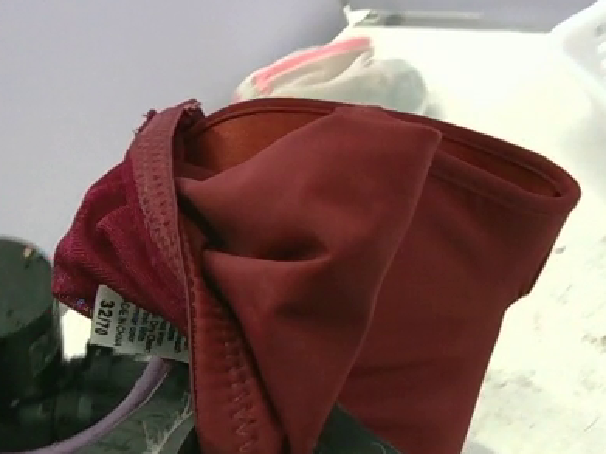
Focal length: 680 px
[request] How far is the surface at (422, 22) from where the picture was taken in millimetres? Digits only.
[reply] 914
[request] does the surface at (583, 230) sit closer to the lens than the surface at (512, 414) does
(Y/N)
[reply] N.
[request] Is the surface at (572, 326) or the surface at (444, 37) the nearer one?
[reply] surface at (572, 326)
[request] what is distance of the surface at (347, 135) to the camera
I need it in millimetres. Digits only.
[reply] 107
[request] What's the depth of the surface at (213, 321) in this frame in millimetres? Digits only.
[reply] 98
[request] Could you work out the distance between the surface at (213, 321) and the surface at (583, 230) in millimetres? Digits only.
[reply] 518
[request] How much is the distance from the surface at (572, 326) to the surface at (422, 22) in millimetres? Digits only.
[reply] 537
